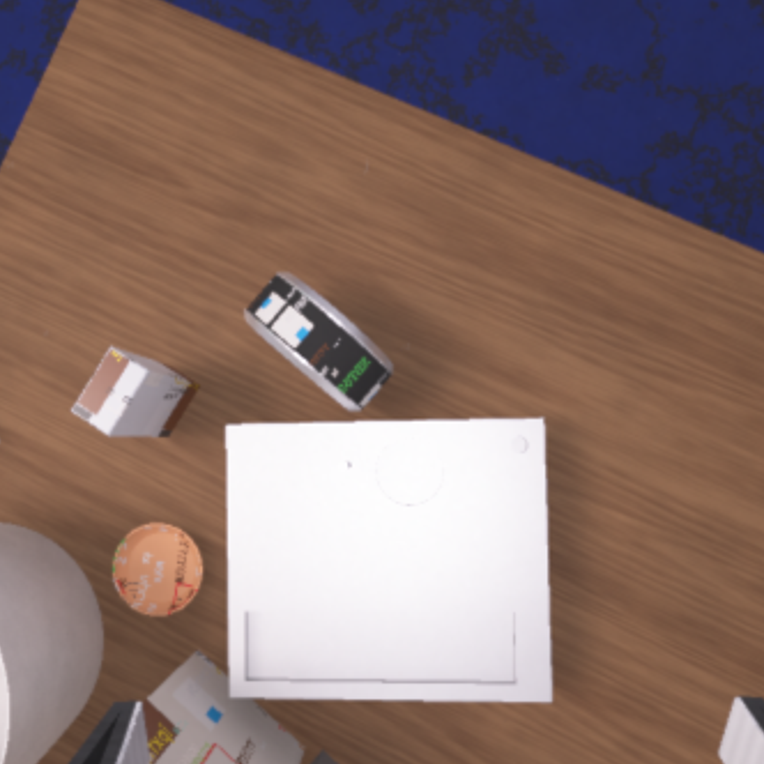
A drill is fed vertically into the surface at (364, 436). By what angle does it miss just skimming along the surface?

90°.

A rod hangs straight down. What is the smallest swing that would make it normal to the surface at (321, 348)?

15°.

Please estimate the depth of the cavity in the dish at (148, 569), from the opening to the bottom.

8 mm.

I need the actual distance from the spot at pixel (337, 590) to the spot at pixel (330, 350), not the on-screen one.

135 mm.

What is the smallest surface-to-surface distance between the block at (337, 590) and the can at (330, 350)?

6 mm.

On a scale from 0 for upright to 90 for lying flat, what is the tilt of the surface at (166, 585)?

89°.

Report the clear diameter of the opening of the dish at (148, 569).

54 mm.

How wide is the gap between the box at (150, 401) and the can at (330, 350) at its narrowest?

51 mm.

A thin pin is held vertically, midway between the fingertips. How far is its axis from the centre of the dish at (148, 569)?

163 mm.

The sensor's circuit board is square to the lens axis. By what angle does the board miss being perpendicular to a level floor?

84°.

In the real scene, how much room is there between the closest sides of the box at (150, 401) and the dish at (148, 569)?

53 mm.

